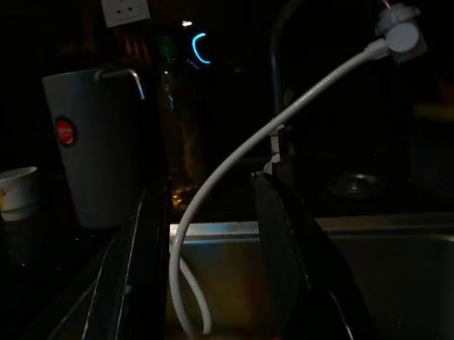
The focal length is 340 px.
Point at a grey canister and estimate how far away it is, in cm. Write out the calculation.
Position in the image: (93, 103)
Opposite edges: (62, 156), (140, 136)
Size in pixels = √((140 − 62)² + (156 − 136)²) = 81 px
True size ≈ 12.4 cm
Depth = focal length × true size ÷ size in pixels = 340 × 12.4 ÷ 81 = 52.0 cm
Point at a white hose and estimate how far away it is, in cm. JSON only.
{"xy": [376, 49], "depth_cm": 36.1}
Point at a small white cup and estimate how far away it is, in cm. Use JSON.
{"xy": [12, 187], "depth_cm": 60.0}
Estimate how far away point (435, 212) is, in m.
0.446
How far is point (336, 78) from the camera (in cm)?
38.4
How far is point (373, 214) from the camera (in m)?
0.461
